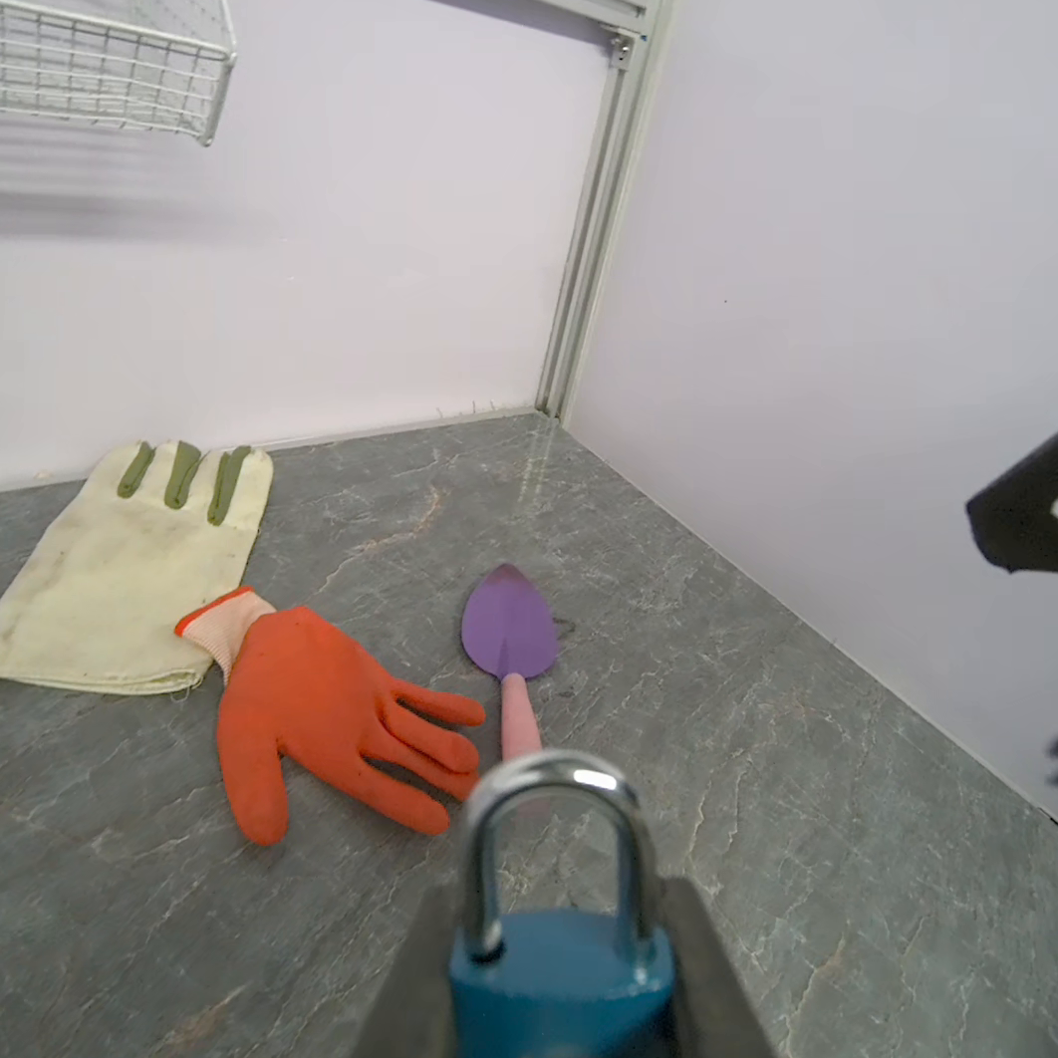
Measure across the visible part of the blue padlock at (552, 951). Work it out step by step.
Real size: about 2.5 cm
Edges: (452, 951), (671, 951)
Size in the image = 671 - 452 = 219 px
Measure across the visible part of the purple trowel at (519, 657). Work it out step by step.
Real size: about 5.8 cm
Edges: (484, 669), (558, 644)
Size in the image = sqrt((558 - 484)^2 + (669 - 644)^2) = 78 px
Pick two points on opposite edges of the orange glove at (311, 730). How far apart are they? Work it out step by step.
Real size: about 12.2 cm
Edges: (251, 840), (359, 645)
Size in the image = sqrt((359 - 251)^2 + (840 - 645)^2) = 223 px
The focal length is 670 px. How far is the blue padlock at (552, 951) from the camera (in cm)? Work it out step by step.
Depth = focal length * real size / size in the image = 670 * 2.5 / 219 = 7.6 cm
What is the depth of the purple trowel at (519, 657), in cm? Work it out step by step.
Depth = focal length * real size / size in the image = 670 * 5.8 / 78 = 49.8 cm
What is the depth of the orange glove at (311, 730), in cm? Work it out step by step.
Depth = focal length * real size / size in the image = 670 * 12.2 / 223 = 36.7 cm
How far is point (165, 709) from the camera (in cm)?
39.3
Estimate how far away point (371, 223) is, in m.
0.619
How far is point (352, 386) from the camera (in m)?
0.689
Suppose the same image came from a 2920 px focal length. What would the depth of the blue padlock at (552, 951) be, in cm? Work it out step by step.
Depth = focal length * real size / size in the image = 2920 * 2.5 / 219 = 33.3 cm
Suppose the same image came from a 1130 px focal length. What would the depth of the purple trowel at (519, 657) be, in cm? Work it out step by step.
Depth = focal length * real size / size in the image = 1130 * 5.8 / 78 = 84.0 cm
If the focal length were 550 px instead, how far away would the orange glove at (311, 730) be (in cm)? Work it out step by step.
Depth = focal length * real size / size in the image = 550 * 12.2 / 223 = 30.1 cm
